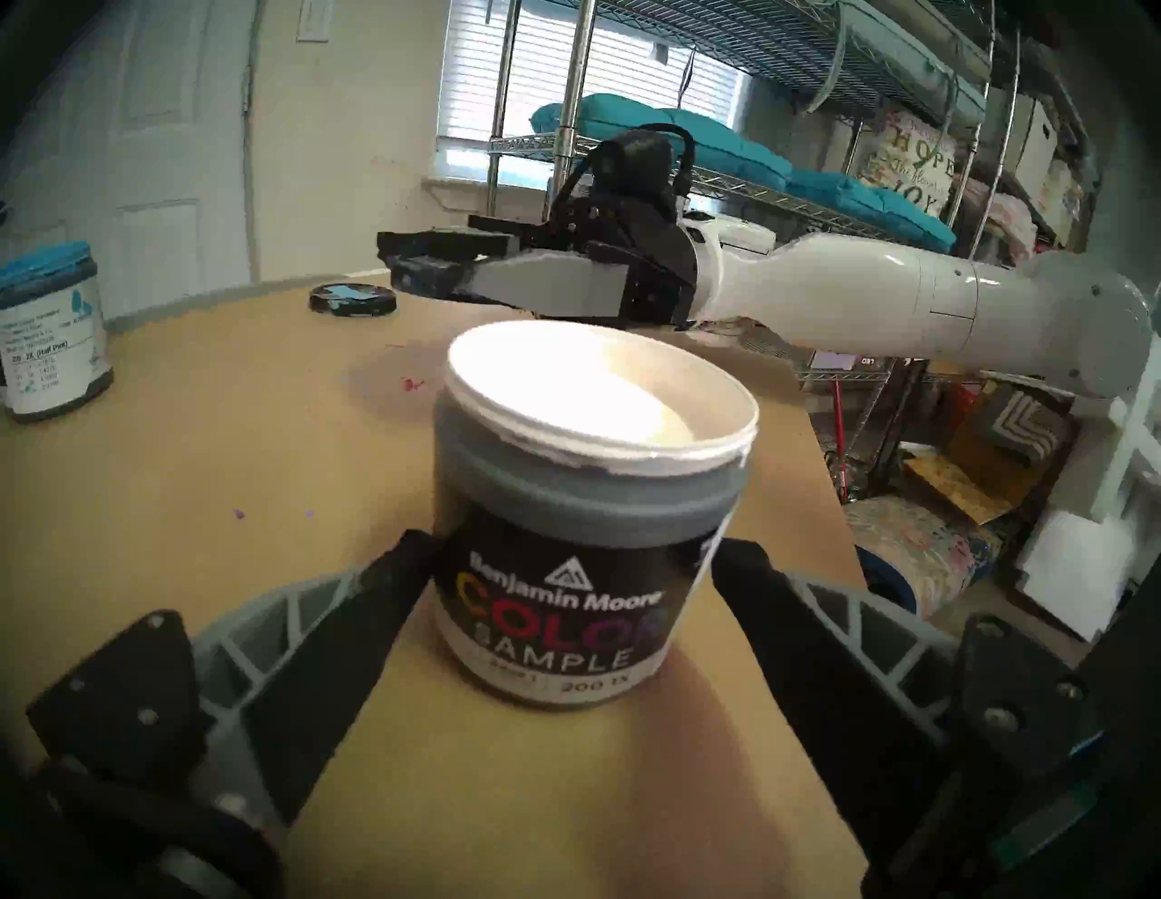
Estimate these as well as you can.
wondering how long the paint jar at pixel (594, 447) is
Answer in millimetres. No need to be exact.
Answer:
Roughly 98 mm at its longest.
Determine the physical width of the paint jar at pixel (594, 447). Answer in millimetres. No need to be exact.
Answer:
Probably around 60 mm.
